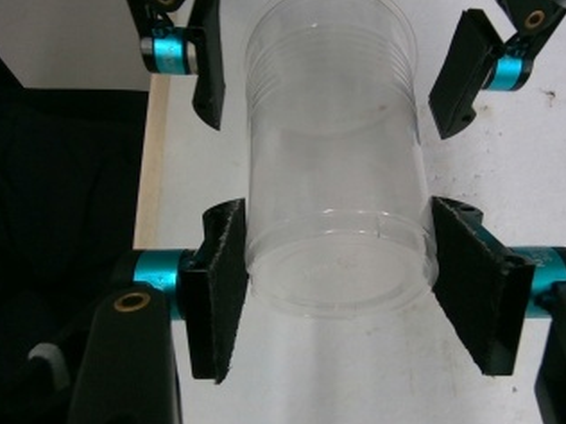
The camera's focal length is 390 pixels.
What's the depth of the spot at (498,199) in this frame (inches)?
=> about 9.3in
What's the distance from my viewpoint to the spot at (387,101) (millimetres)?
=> about 108mm
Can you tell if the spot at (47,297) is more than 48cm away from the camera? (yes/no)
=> no
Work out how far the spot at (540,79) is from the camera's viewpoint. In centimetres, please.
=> about 26.2cm
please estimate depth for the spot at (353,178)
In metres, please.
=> about 0.090m
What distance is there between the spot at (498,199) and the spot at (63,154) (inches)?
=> about 15.2in
